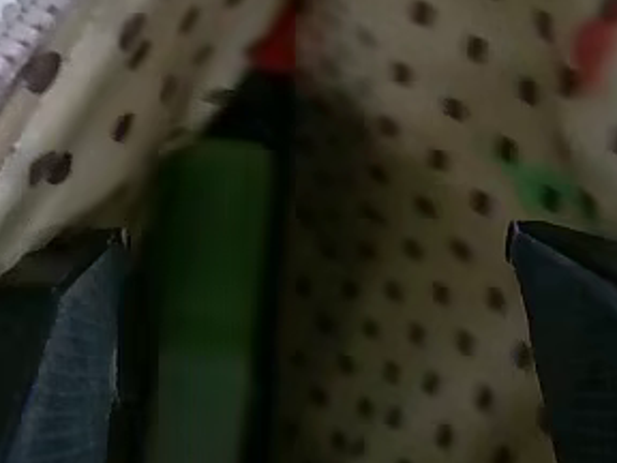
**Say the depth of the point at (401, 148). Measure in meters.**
The point at (401, 148) sits 0.142 meters from the camera.

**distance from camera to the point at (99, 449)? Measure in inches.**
In camera coordinates, the point at (99, 449) has a depth of 3.5 inches.

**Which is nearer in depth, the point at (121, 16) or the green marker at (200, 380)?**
Of the point at (121, 16) and the green marker at (200, 380), the shallower in depth is the point at (121, 16).

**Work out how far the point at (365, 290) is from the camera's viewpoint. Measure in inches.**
From where the picture was taken, the point at (365, 290) is about 5.9 inches away.

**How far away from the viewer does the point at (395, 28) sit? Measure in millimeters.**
Measured from the camera, the point at (395, 28) is 136 millimeters away.

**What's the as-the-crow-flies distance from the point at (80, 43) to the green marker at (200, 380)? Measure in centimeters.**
The 3D distance between the point at (80, 43) and the green marker at (200, 380) comes to 6.9 centimeters.

